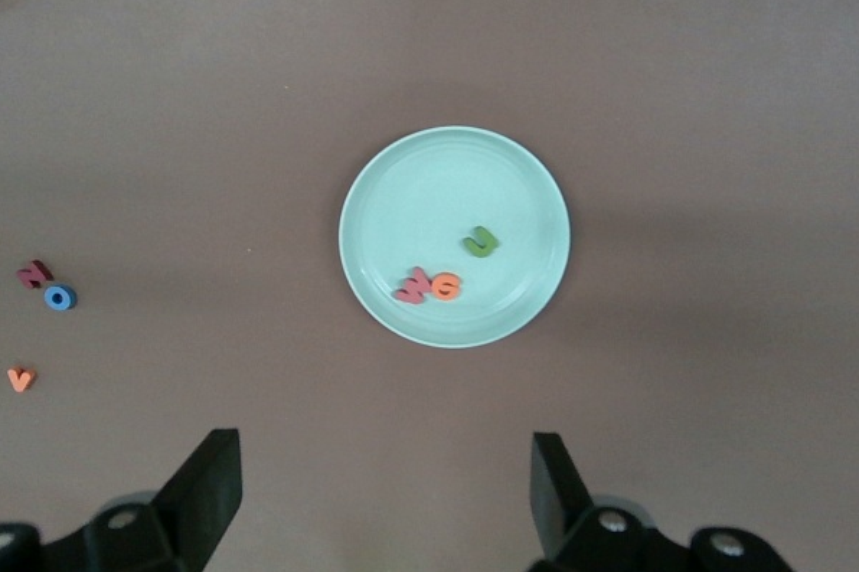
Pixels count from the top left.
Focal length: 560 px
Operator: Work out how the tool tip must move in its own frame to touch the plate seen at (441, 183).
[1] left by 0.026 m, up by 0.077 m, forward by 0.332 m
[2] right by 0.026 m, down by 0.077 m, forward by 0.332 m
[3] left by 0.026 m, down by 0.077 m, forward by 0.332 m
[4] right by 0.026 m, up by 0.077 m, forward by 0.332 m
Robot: [4]
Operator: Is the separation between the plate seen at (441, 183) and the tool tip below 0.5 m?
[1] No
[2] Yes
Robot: [2]
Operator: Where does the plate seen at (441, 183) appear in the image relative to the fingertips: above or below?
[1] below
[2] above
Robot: [2]
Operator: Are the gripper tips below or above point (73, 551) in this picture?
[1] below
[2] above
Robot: [2]
